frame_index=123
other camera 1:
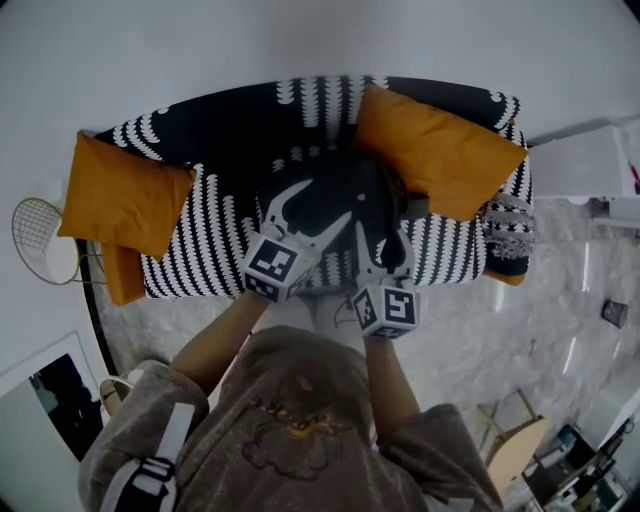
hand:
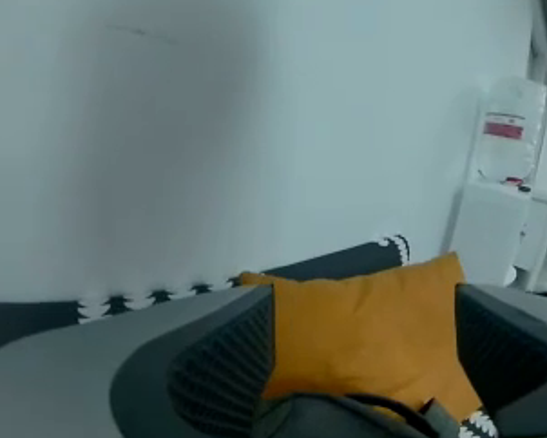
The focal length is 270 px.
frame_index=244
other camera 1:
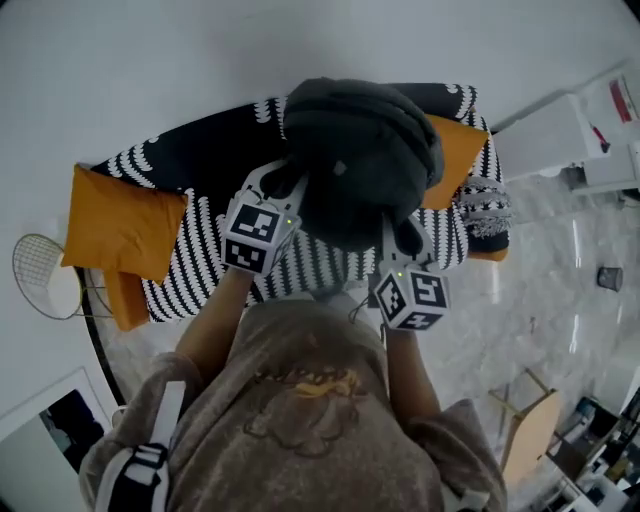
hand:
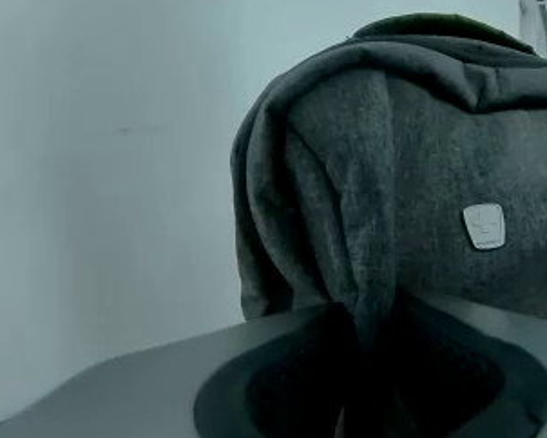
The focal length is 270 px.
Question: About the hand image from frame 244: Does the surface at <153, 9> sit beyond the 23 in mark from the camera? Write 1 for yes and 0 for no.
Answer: 0

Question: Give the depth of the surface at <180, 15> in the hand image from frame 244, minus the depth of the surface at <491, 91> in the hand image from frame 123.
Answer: -20.3 in

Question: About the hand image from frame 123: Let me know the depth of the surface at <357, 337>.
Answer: around 17.8 in

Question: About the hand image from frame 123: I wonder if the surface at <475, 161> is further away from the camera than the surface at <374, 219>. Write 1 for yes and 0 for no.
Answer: 1

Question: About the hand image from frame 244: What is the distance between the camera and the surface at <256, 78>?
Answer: around 15.9 in

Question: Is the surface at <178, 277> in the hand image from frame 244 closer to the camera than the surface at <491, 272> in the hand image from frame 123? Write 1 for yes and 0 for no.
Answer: 1

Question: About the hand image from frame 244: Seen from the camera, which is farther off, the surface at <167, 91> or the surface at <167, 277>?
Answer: the surface at <167, 277>

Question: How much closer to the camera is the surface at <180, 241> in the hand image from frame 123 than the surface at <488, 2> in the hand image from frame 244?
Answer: 13.7 in

